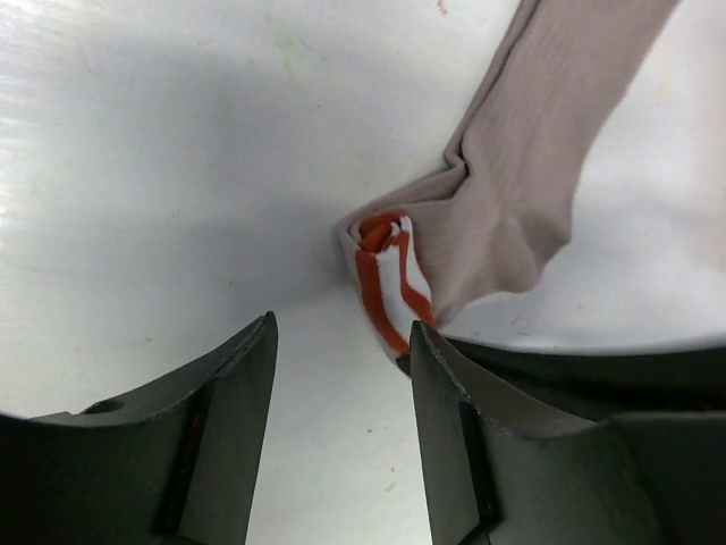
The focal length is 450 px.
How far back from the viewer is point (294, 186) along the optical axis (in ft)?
0.549

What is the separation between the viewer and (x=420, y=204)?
19.5 centimetres

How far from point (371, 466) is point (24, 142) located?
222mm

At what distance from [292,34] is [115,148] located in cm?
6.7

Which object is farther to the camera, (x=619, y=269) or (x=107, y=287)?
(x=619, y=269)

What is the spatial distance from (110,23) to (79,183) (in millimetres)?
46

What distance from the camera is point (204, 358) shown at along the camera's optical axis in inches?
4.09

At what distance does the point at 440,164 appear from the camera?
196mm

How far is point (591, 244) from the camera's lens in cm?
27.6

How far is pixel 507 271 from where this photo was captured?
9.58 inches

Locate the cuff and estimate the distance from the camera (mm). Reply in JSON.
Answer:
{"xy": [386, 278], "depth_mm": 167}

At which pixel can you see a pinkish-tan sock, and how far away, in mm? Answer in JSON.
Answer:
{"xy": [522, 192], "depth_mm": 227}

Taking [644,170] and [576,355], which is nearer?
[576,355]

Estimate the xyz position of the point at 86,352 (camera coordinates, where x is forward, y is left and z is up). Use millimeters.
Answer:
(154, 96, -27)

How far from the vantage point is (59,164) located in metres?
0.129

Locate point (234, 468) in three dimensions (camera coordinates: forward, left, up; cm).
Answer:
(10.1, 2.9, -4.4)

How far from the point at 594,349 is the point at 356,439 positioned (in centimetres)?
20.2

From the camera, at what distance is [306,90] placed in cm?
15.5

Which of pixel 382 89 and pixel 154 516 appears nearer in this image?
pixel 154 516
